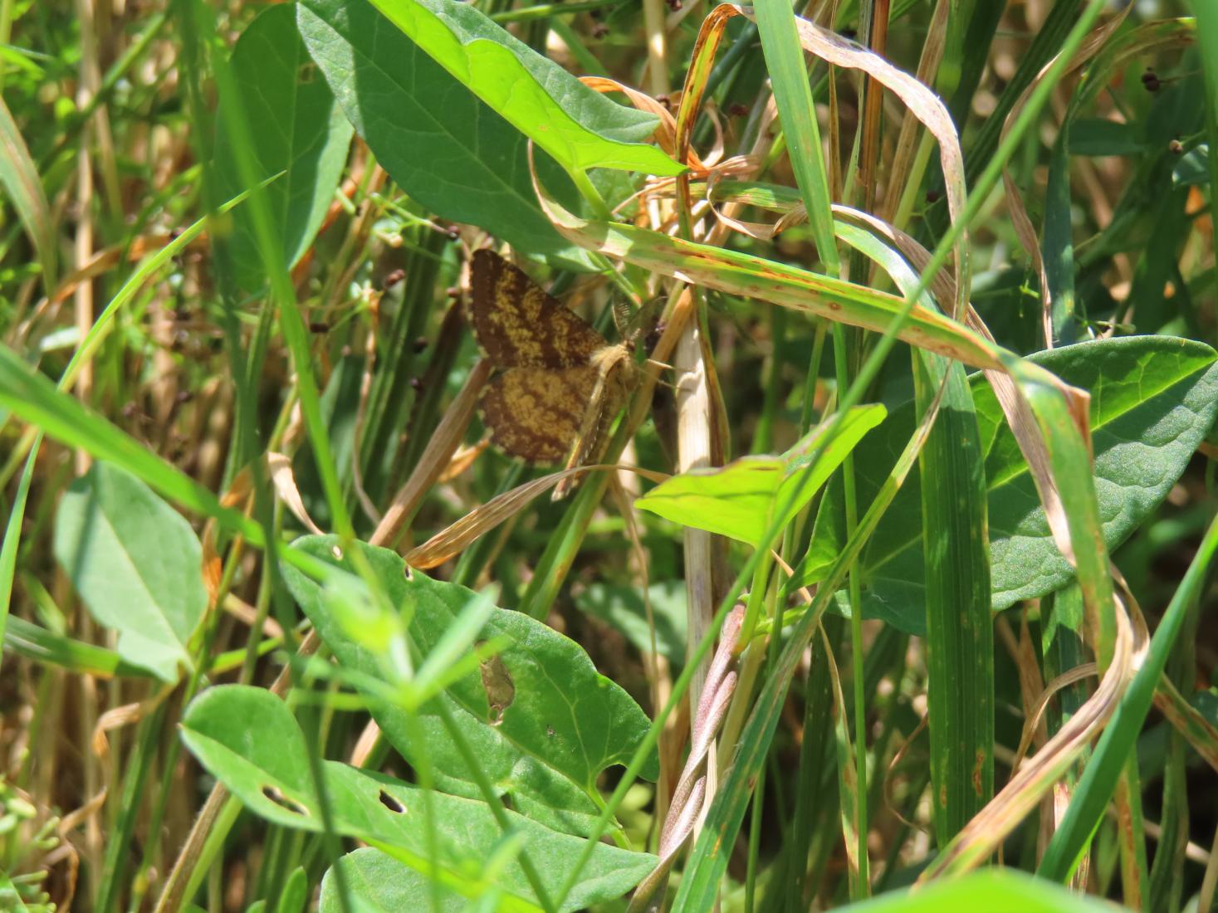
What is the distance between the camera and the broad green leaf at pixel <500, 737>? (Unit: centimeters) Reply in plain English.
The estimated depth of the broad green leaf at pixel <500, 737> from the camera is 12.7cm.
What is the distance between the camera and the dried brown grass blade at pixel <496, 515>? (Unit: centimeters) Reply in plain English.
The estimated depth of the dried brown grass blade at pixel <496, 515> from the camera is 14.2cm.
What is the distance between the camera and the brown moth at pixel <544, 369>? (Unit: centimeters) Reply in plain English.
The estimated depth of the brown moth at pixel <544, 369> from the camera is 15.3cm.
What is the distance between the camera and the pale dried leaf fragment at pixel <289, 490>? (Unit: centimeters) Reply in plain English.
The estimated depth of the pale dried leaf fragment at pixel <289, 490> from the camera is 15.5cm.
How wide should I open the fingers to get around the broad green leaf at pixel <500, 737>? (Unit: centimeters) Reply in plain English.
Width-wise, the broad green leaf at pixel <500, 737> comes in at 1.5cm.
